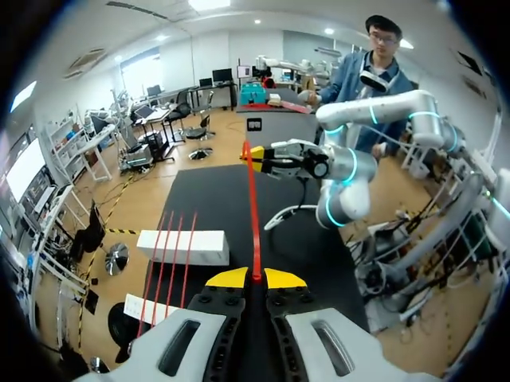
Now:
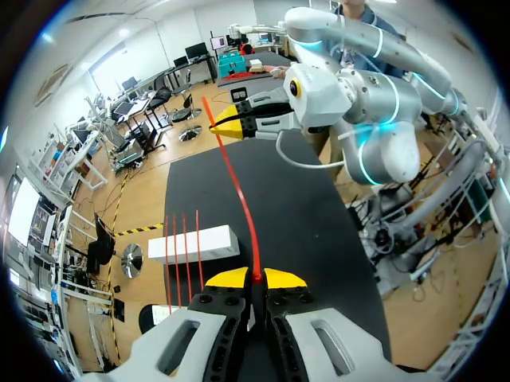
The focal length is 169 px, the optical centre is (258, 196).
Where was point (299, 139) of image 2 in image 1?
hidden
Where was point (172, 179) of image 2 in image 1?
[177, 184]
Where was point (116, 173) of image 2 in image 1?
[121, 173]
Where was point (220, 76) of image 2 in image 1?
[240, 103]
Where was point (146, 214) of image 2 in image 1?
[141, 218]
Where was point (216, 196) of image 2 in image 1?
[216, 207]
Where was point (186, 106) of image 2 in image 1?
[202, 125]
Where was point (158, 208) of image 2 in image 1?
[154, 216]
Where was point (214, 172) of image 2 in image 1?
[219, 186]
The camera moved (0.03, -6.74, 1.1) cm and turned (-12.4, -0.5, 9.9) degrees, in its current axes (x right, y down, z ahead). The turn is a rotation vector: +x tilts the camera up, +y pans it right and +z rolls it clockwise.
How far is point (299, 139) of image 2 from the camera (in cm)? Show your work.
In image 1: hidden, so can't triangulate
Depth by eye ≈ 76.2 cm
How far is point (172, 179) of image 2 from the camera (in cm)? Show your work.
In image 1: (177, 184)
Lens distortion: too large to triangulate
Depth by eye ≈ 72.5 cm
